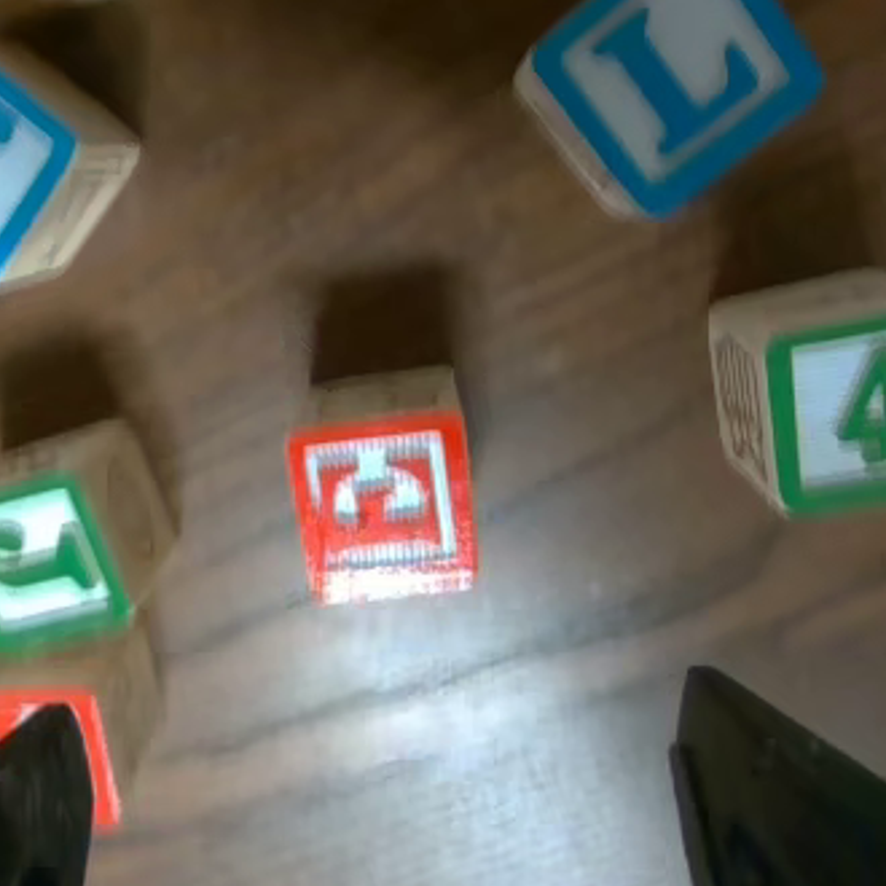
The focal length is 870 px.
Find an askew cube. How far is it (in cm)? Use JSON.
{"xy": [379, 473], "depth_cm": 14.3}
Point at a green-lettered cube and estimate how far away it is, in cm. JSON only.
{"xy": [57, 532], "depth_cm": 15.1}
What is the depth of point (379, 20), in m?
0.150
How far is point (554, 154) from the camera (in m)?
0.154
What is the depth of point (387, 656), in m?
0.187
